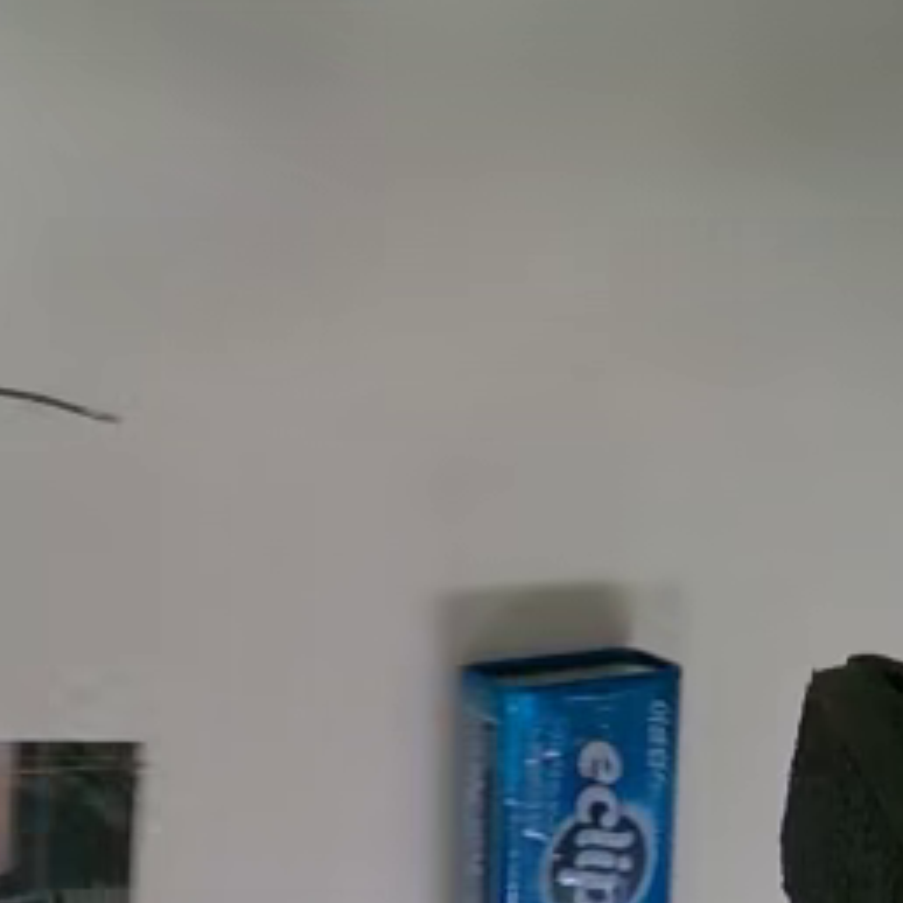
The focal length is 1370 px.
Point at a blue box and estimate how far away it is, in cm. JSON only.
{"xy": [568, 733], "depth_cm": 24.1}
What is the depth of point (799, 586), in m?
0.277
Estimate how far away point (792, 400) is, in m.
0.266
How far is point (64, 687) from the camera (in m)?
0.220
